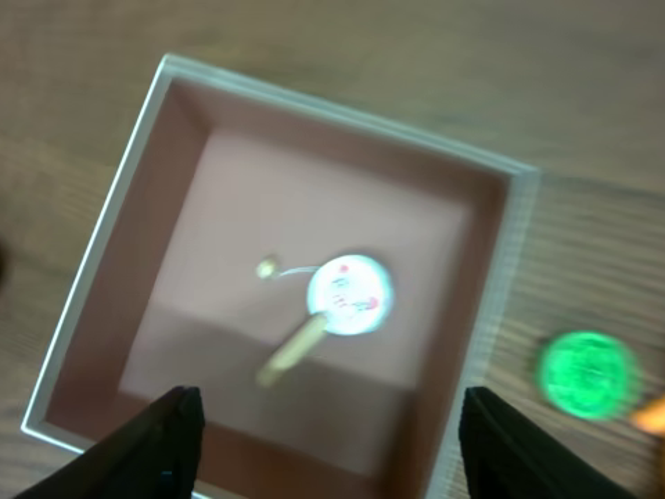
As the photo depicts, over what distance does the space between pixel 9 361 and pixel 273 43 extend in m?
0.287

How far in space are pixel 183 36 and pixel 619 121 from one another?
0.316m

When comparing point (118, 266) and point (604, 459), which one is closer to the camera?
point (118, 266)

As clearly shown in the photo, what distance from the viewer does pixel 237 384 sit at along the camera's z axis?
0.963 ft

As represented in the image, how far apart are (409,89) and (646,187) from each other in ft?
0.575

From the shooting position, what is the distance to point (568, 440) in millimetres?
291

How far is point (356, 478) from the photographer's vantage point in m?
0.285

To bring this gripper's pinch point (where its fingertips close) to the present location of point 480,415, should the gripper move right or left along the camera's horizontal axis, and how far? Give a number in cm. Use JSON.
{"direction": "right", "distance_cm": 2.9}

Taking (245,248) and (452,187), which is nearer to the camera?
(452,187)

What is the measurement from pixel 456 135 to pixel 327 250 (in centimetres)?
12.1

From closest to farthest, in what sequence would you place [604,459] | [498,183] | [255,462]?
[498,183] → [255,462] → [604,459]

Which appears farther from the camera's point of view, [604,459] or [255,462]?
[604,459]

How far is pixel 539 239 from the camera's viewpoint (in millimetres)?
306

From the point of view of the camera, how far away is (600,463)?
28.9cm

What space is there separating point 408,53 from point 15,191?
296mm

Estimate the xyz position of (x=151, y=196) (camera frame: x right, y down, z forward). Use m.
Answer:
(-0.104, -0.031, 0.255)

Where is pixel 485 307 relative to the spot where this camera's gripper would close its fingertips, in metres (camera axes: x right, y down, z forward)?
(0.074, -0.008, 0.116)

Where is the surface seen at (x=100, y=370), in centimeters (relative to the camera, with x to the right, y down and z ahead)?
(-13.6, 7.1, 25.9)

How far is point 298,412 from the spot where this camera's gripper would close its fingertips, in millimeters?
210

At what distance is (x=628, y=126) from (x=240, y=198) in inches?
10.77

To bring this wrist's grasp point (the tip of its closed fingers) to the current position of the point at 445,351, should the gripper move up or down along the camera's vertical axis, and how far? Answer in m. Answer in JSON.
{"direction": "down", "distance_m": 0.023}

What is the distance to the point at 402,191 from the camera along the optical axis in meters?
0.303

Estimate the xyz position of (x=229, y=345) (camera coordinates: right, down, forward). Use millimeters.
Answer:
(-68, 64, 296)

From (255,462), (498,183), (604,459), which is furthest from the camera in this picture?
(604,459)

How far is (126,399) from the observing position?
11.34 inches

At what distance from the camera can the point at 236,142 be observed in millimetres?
310

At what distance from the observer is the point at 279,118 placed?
0.242 m
